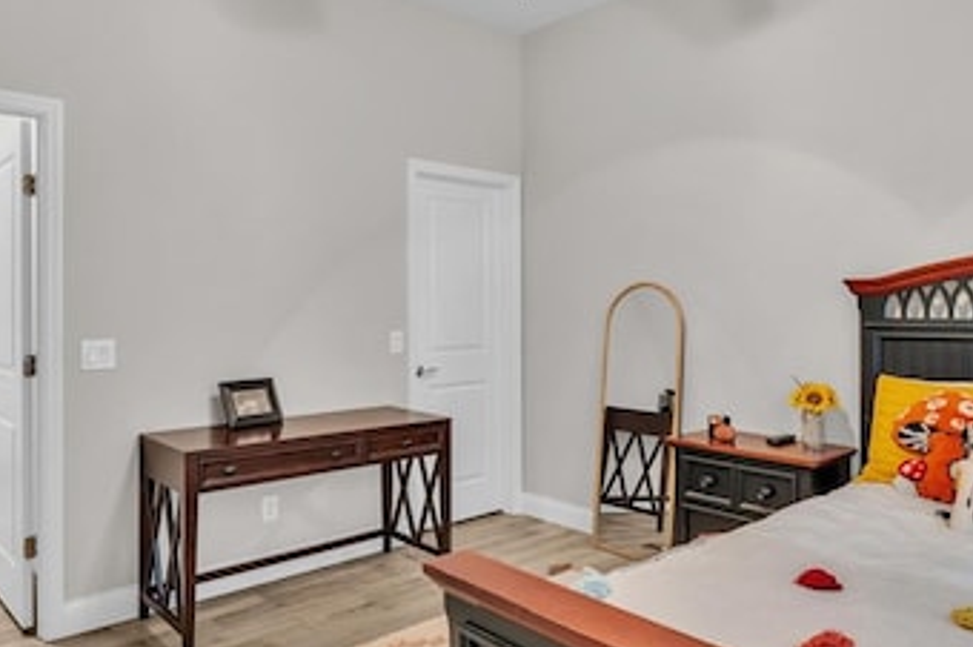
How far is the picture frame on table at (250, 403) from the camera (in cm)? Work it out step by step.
Opposite edges: (218, 403), (280, 403)
Real span ~ 28.4 cm
Apparent span = 280 - 218 = 62 px
Focal length ~ 770 px
Depth = focal length * real span / apparent span = 770 * 28.4 / 62 = 352.7 cm
